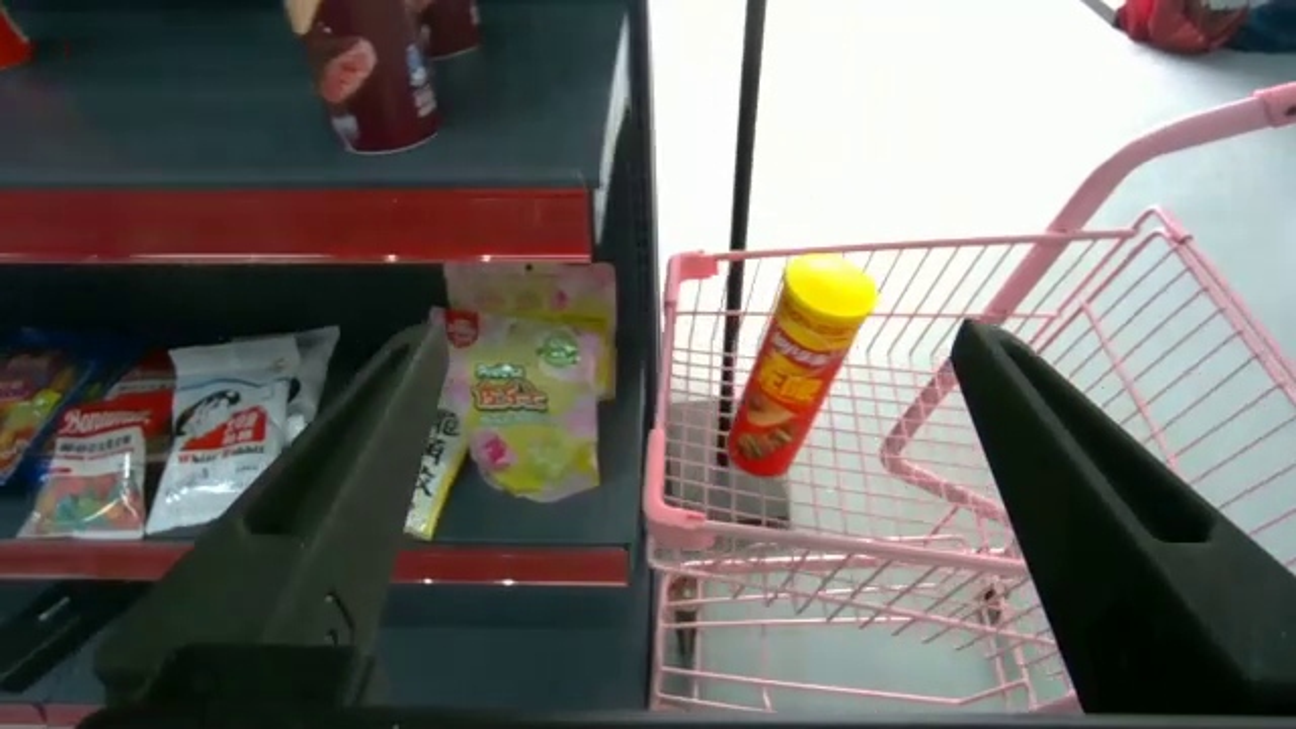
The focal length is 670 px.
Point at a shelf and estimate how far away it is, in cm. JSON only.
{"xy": [304, 219], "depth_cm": 37.5}
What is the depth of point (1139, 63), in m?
2.578
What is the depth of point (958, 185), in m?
2.061
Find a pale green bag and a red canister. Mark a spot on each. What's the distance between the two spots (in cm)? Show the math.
Pale green bag: at (531, 385), depth ≈ 62.0 cm
Red canister: at (796, 375), depth ≈ 51.1 cm
Difference across the image ≈ 22.2 cm
Depth difference = 62.0 - 51.1 = 10.9 cm
Total distance = √(difference across the image² + depth difference²) = √(22.2² + 10.9²) = 24.7 cm
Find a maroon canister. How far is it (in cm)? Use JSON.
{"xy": [375, 82], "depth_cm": 35.7}
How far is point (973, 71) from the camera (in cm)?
253.6
